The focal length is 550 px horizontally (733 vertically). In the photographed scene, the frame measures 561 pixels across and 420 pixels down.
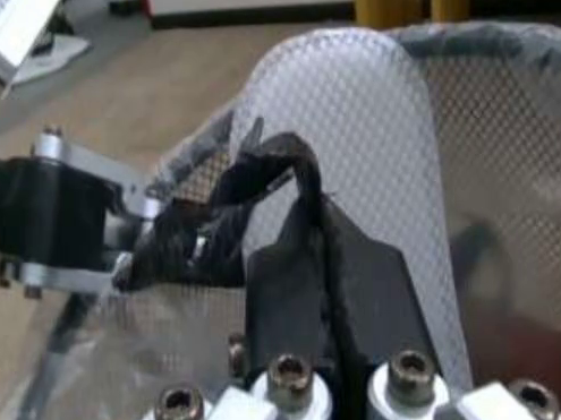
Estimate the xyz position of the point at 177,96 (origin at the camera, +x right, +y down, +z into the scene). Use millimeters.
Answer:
(-305, -248, 1629)

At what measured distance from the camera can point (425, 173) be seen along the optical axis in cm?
23.7

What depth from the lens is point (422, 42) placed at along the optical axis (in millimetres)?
231

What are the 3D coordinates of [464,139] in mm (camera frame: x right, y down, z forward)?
(76, -22, 232)

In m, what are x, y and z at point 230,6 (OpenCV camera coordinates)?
(-0.187, -0.563, 2.066)

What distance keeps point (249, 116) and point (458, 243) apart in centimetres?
10.0

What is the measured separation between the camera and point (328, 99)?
0.23m

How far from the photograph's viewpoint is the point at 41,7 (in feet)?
0.75

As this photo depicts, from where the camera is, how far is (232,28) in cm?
206.7

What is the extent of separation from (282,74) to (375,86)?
3.9 cm

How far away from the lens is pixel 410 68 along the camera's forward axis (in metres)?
0.23

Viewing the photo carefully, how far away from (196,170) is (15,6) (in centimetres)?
8.9

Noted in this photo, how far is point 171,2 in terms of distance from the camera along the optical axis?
2.20m

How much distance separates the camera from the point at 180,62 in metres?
1.87

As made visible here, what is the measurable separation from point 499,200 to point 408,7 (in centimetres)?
139.6

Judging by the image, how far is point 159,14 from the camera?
225.1cm
